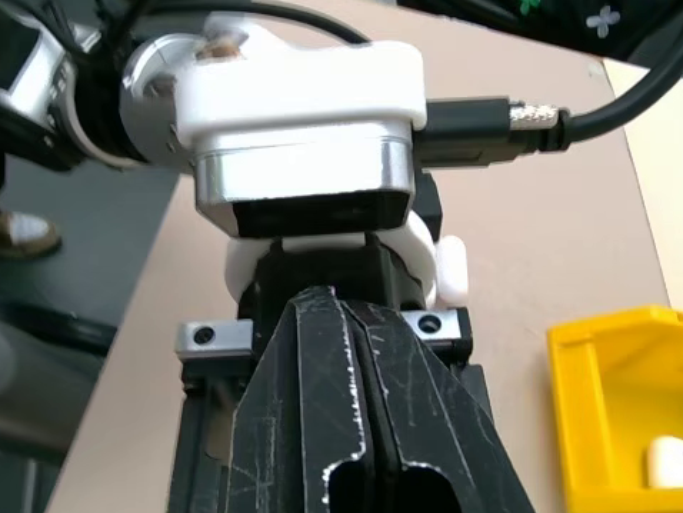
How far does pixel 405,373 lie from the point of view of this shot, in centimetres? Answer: That's 7.2 centimetres.
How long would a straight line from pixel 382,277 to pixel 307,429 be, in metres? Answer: Just about 0.075 metres.
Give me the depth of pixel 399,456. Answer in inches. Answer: Its depth is about 2.4 inches.
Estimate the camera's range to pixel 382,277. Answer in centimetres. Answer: I'd say 13.3 centimetres.
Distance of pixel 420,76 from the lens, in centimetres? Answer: It's roughly 9.9 centimetres from the lens.
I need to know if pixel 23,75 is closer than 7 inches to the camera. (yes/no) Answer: No
